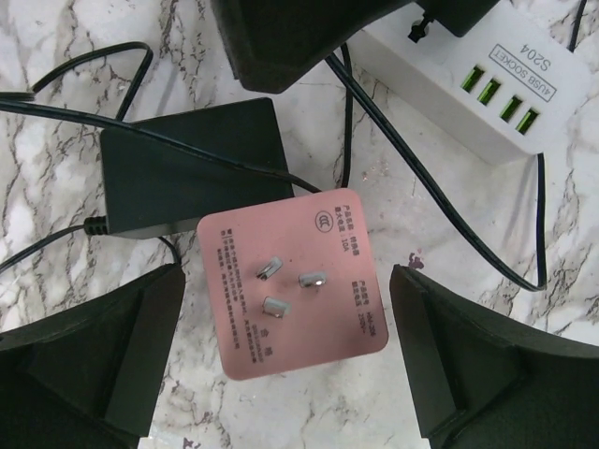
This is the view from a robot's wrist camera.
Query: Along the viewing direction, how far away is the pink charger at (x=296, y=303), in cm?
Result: 12.9 cm.
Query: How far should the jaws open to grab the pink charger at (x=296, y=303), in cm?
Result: 5.9 cm.
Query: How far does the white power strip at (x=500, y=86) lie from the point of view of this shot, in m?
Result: 0.162 m.
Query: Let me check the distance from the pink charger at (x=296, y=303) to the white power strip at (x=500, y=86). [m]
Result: 0.132 m.
